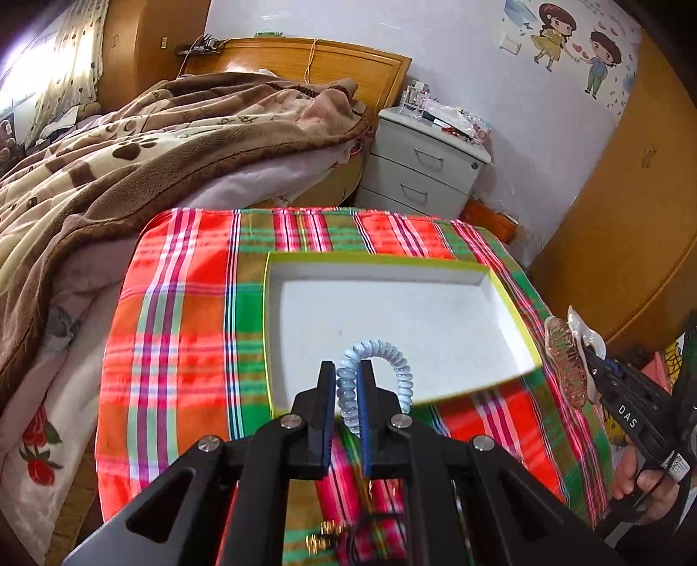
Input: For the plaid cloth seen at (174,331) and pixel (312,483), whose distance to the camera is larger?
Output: plaid cloth seen at (174,331)
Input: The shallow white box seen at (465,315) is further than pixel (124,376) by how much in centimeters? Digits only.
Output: 13.5
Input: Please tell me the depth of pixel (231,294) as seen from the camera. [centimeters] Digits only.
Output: 23.6
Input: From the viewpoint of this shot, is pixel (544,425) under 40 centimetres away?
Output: yes
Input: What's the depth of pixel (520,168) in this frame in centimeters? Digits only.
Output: 99.9
